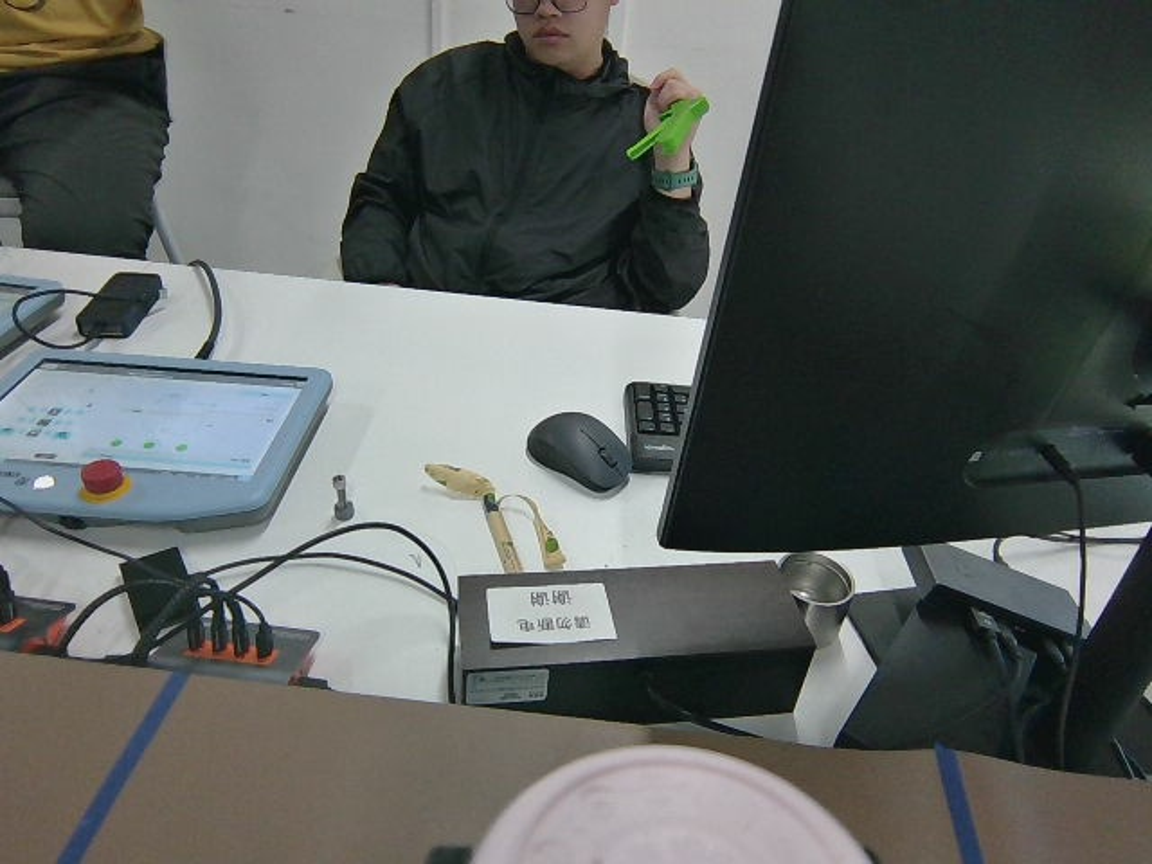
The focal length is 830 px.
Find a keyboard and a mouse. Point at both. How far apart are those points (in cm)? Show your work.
Keyboard: pixel (654, 405), depth ~ 84.4 cm
Mouse: pixel (569, 441), depth ~ 76.4 cm
Offset in the image plane ~ 9.2 cm
Depth offset = 84.4 - 76.4 = 8.0 cm
Straight-line distance = sqrt(offset in the image plane**2 + depth offset**2) = sqrt(9.2**2 + 8.0**2) = 12.2 cm
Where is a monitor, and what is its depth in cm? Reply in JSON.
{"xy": [929, 314], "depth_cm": 40.9}
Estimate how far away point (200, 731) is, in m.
0.409
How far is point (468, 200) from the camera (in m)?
1.297
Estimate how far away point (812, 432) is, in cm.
44.9
